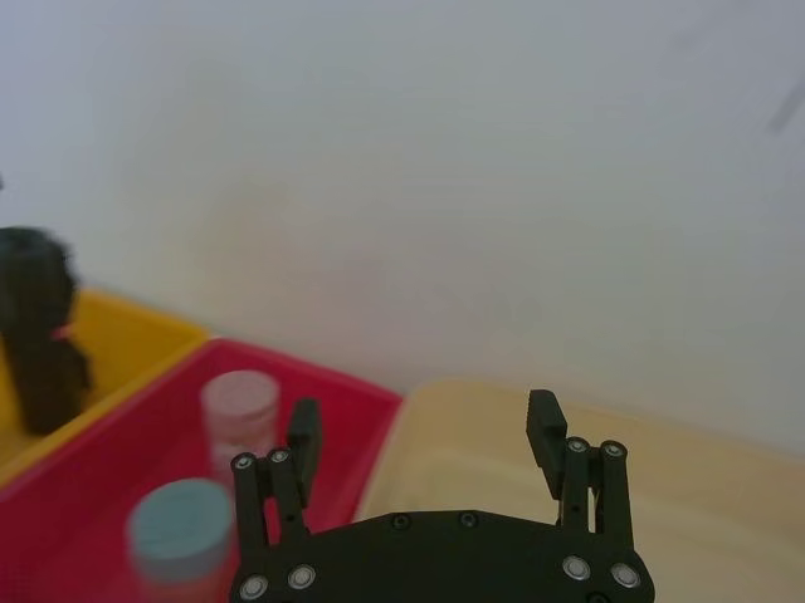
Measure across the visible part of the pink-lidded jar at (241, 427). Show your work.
True size ≈ 4.7 cm
Endpoints: (206, 427), (276, 427)
Size in pixels = 276 - 206 = 70 px
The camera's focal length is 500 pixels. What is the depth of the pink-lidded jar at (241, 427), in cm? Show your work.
Depth = focal length · true size / size in pixels = 500 · 4.7 / 70 = 33.6 cm
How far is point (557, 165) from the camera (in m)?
0.36
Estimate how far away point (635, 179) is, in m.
0.35
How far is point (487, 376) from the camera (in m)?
0.46
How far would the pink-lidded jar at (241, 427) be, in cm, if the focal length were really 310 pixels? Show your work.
Depth = focal length · true size / size in pixels = 310 · 4.7 / 70 = 20.8 cm
